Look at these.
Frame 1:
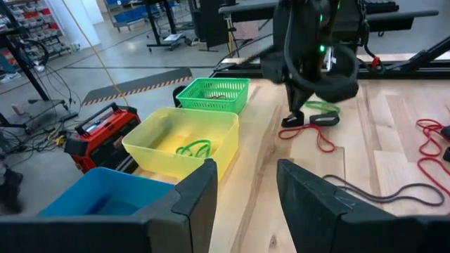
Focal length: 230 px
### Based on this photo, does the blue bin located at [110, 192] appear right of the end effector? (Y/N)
N.

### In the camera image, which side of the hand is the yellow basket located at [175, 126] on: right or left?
Left.

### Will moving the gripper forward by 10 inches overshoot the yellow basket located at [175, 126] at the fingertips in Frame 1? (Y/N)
N.

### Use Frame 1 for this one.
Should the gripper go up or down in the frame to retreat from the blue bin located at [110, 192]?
Up.

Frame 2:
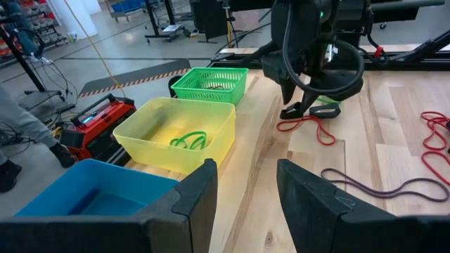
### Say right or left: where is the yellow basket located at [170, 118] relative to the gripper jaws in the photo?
Left.

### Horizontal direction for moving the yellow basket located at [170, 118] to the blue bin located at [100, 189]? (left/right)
Left.

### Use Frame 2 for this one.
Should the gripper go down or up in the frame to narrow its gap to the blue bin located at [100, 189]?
Down.

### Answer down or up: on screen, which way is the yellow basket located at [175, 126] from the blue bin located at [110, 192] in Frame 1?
Up.

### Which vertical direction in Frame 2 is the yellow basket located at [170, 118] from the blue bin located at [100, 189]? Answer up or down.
Up.

